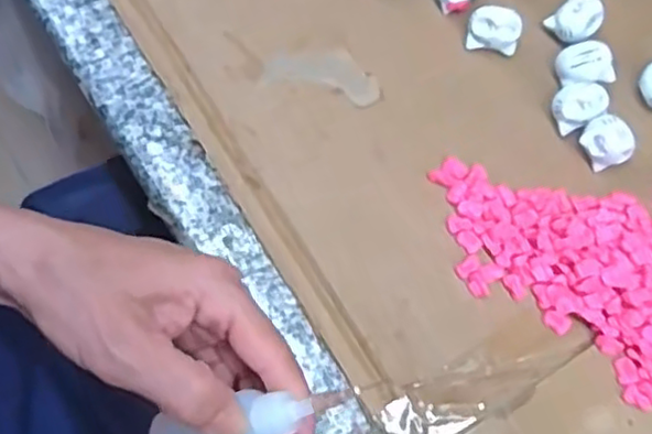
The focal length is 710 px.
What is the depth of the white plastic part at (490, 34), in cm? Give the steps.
Edges: (466, 32), (522, 32)
Actual span ≈ 2.9 cm
Span in the image = 522 - 466 = 56 px
Distance = focal length * actual span / span in the image = 710 * 2.9 / 56 = 36.8 cm
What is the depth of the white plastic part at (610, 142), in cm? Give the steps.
Edges: (594, 118), (620, 165)
Actual span ≈ 2.6 cm
Span in the image = sqrt((620 - 594)^2 + (165 - 118)^2) = 54 px
Distance = focal length * actual span / span in the image = 710 * 2.6 / 54 = 34.2 cm
